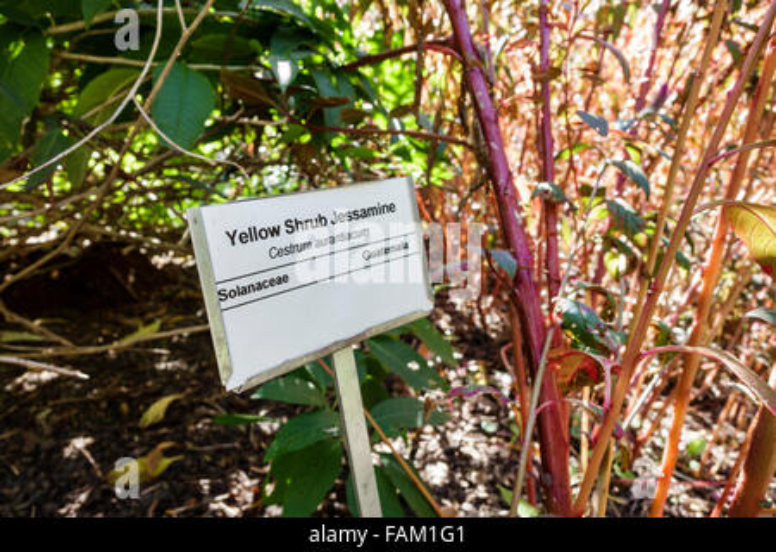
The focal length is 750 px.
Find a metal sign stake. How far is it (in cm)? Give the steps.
Location: (356, 433)
Edge pixels: (340, 349), (371, 516)
Size in pixels = sqrt((371 - 340)^2 + (516 - 349)^2) = 170 px
True size: about 11.8 cm
Distance = focal length * true size / size in pixels = 750 * 11.8 / 170 = 52.1 cm
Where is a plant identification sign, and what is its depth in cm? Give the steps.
Location: (307, 275)
Edge pixels: (207, 311), (421, 232)
Size in pixels = sqrt((421 - 207)^2 + (311 - 232)^2) = 228 px
True size: about 15.1 cm
Distance = focal length * true size / size in pixels = 750 * 15.1 / 228 = 49.7 cm
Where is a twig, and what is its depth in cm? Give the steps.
Location: (111, 345)
Edge pixels: (18, 356), (209, 328)
Size in pixels = sqrt((209 - 18)^2 + (356 - 328)^2) = 193 px
True size: about 19.4 cm
Distance = focal length * true size / size in pixels = 750 * 19.4 / 193 = 75.4 cm
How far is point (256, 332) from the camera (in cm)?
47.0
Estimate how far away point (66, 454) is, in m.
0.926
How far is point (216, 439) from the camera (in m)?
0.979
